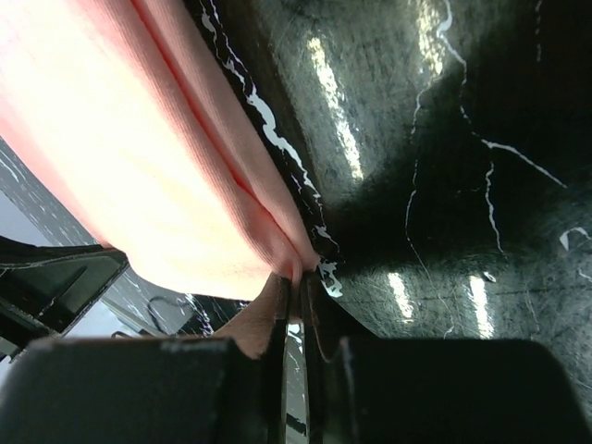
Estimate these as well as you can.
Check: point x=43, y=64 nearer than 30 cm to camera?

Yep

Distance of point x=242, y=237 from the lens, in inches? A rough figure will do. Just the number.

5

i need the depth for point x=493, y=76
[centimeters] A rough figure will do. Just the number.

6

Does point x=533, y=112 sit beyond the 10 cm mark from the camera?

Nope

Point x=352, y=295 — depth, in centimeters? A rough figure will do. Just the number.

14

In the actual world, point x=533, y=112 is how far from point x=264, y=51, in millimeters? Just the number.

62

